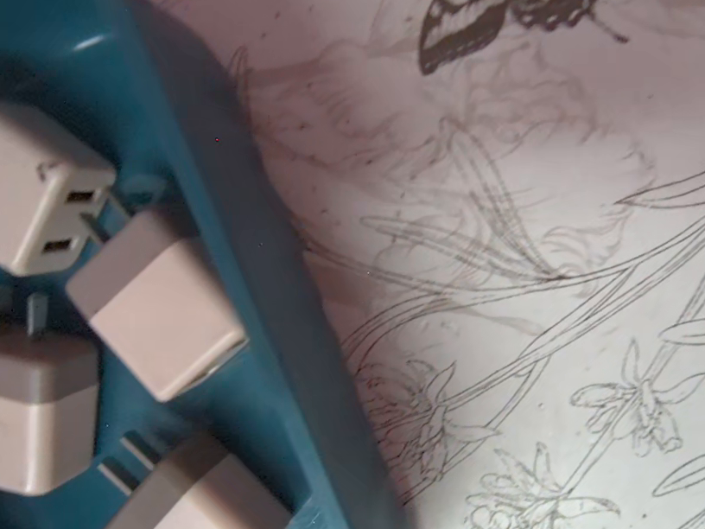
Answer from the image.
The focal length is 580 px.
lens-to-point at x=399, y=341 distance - 8.2 inches
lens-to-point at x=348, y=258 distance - 8.4 inches
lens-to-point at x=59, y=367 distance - 9.0 inches
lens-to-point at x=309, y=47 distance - 8.3 inches
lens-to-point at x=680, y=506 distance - 7.0 inches
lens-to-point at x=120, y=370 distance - 9.7 inches
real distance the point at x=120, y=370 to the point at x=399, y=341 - 4.2 inches
